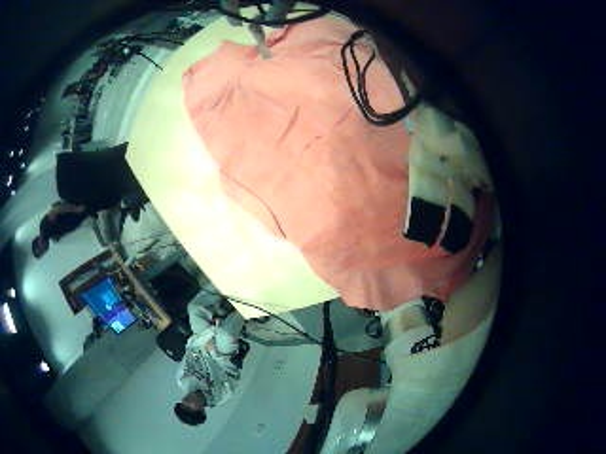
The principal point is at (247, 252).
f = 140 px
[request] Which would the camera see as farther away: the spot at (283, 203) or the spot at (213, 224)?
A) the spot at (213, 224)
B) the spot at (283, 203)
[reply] A
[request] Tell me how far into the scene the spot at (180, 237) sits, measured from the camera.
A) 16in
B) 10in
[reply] A
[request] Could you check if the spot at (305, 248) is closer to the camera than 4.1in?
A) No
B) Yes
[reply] A
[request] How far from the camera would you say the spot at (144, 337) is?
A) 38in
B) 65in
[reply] B
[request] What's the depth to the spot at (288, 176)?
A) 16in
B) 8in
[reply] B
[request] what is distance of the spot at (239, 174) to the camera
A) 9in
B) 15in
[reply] A
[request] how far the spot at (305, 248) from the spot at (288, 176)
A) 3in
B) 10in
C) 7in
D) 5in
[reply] D
